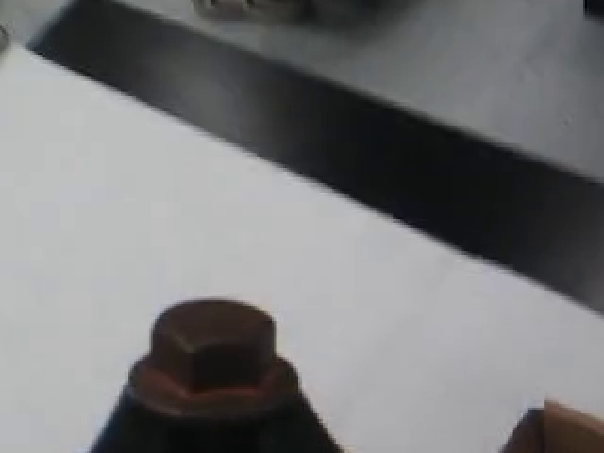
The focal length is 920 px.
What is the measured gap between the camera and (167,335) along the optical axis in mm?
107

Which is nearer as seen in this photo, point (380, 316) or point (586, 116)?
point (380, 316)

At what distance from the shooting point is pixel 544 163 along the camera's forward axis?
0.54 m

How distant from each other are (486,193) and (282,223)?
12.0cm

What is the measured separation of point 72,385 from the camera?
54.0 cm

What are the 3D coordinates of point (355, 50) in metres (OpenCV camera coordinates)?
(0.096, -0.318, 1.674)

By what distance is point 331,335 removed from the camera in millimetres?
513

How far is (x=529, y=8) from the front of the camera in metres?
1.61

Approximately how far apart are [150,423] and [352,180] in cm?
47.2

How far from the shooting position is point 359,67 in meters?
1.65

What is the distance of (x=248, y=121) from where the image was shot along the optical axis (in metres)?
0.62

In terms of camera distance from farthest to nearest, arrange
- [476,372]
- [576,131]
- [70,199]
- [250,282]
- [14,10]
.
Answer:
[14,10]
[576,131]
[70,199]
[250,282]
[476,372]

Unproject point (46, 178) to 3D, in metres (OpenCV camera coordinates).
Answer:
(-0.181, -0.034, 0.641)

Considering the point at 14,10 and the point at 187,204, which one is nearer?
the point at 187,204

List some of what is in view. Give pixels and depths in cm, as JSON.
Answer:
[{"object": "rigid bolt", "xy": [212, 348], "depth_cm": 10.4}]

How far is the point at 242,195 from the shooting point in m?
0.58

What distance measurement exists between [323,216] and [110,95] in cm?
21.0

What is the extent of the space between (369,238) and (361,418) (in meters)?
0.11
